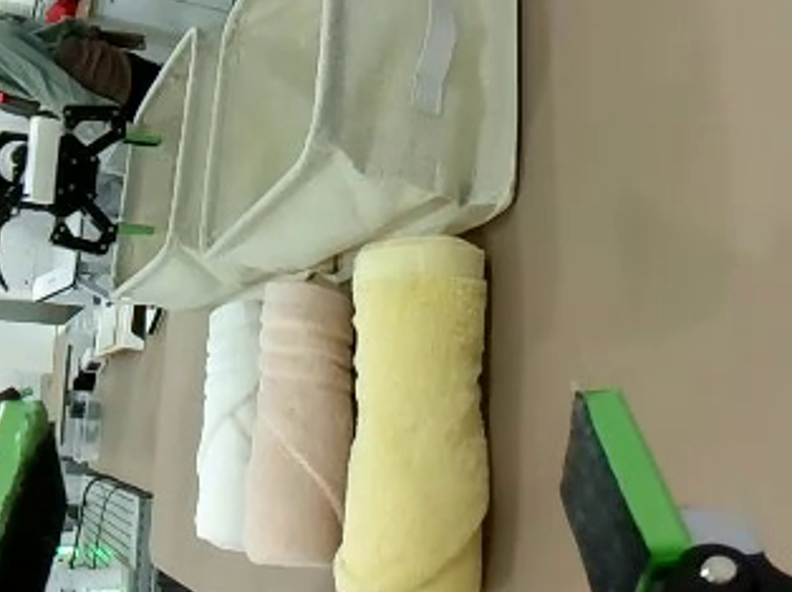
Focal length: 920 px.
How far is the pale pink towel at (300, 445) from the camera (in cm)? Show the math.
Real span ≈ 20.6 cm
Edge pixels: (290, 564), (315, 285)
Span in the image = √((315 - 290)² + (564 - 285)²) = 280 px
Distance = focal length · real span / span in the image = 920 · 20.6 / 280 = 67.7 cm
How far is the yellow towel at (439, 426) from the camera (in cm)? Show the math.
Real span ≈ 7.0 cm
Edge pixels: (360, 421), (483, 429)
Span in the image = √((483 - 360)² + (429 - 421)²) = 123 px
Distance = focal length · real span / span in the image = 920 · 7.0 / 123 = 52.4 cm
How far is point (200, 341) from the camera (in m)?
1.13
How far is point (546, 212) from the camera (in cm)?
50.1
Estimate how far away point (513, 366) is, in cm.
50.2
